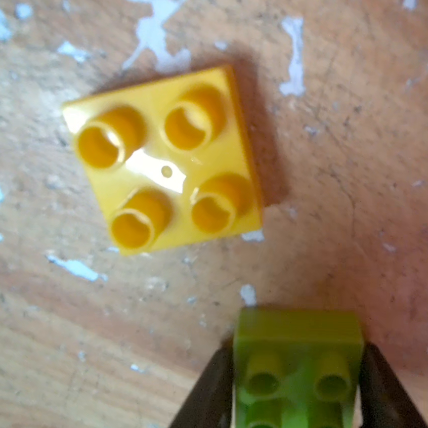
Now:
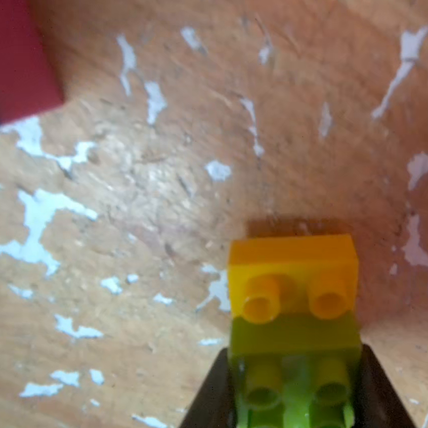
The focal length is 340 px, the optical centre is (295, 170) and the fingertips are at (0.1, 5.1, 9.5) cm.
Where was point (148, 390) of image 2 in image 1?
[68, 215]
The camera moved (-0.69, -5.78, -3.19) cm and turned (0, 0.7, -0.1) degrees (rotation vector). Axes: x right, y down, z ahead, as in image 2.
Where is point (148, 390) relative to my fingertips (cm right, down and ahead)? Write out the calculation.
Match in image 1: (68, 215)
Lens distortion: small
Without the rotation = (68, 215) rotated by (0, -0.7, 0.1) degrees = (62, 215)
Disparity in y = 215 - 390 = -175 px
Pixels from centre = 215 - 170 = 45 px
Depth = (focal length · move down - pixels from centre · move ahead) / disparity = (340 · (-5.78) - 45 · (-3.19)) / (-175) = (-1965.2 - (-143.55)) / (-175) = -1821.65 / (-175) = 10.4 cm
Right of the camera ≈ -4.5 cm
Down from the camera ≈ 6.3 cm
Offset = (right, down, depth) - fingertips = (-4.5, 6.3, 10.4) - (0.1, 5.1, 9.5) = (-4.6, 1.2, 0.9) cm
Between the fingers? maybe
